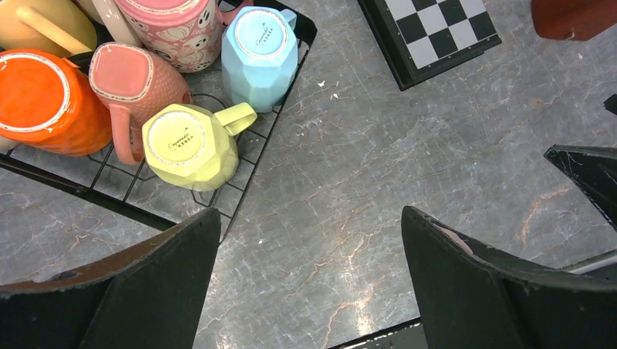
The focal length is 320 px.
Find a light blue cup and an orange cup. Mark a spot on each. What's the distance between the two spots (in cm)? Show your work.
Light blue cup: at (256, 54), depth ≈ 27.9 cm
Orange cup: at (44, 102), depth ≈ 26.8 cm
Offset in the image plane ≈ 18.7 cm
Depth offset = 27.9 − 26.8 = 1.1 cm
Straight-line distance = √(offset in the image plane² + depth offset²) = √(18.7² + 1.1²) = 18.7 cm
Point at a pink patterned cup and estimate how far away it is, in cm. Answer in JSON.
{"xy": [174, 29], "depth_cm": 27.7}
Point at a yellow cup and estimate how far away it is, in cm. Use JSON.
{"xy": [189, 145], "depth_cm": 26.8}
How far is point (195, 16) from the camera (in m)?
0.273
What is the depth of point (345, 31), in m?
0.445
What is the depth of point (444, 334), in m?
0.101
